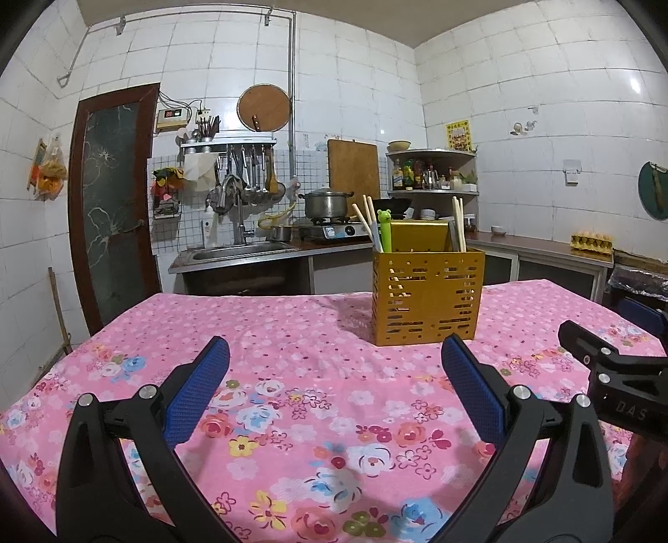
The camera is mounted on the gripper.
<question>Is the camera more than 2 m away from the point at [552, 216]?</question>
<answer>no</answer>
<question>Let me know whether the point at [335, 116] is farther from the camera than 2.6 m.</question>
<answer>no</answer>
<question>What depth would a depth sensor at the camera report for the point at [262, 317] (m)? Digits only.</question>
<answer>0.43</answer>
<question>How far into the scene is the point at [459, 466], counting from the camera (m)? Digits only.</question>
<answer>0.14</answer>
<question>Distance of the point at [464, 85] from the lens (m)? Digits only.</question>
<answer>1.62</answer>
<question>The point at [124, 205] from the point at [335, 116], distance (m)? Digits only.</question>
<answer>1.59</answer>
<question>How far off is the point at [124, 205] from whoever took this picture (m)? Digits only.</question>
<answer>1.15</answer>
